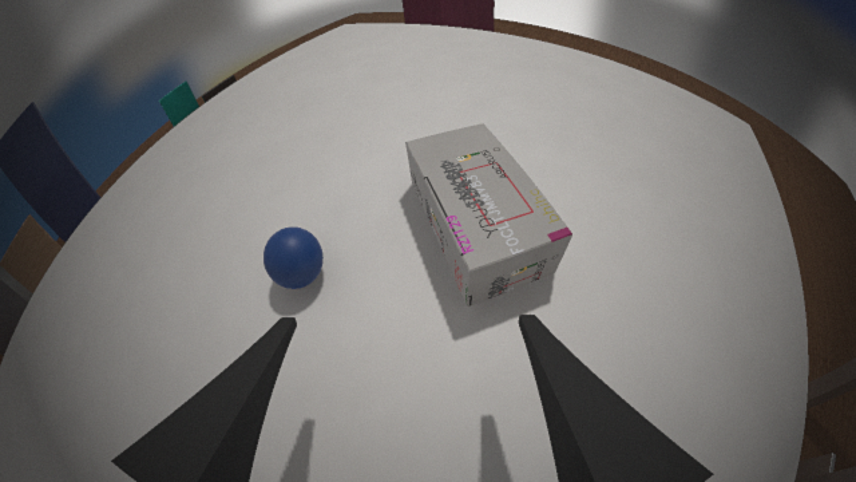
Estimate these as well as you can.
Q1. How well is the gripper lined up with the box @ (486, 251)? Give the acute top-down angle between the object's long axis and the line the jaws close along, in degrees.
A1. 73°

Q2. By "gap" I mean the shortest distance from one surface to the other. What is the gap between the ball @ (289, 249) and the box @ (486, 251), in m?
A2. 0.080 m

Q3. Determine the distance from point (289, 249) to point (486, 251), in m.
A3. 0.119 m

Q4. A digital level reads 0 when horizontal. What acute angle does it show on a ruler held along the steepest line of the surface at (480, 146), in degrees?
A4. 0°

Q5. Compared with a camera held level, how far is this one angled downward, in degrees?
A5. 53°

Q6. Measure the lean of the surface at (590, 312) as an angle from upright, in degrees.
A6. 90°

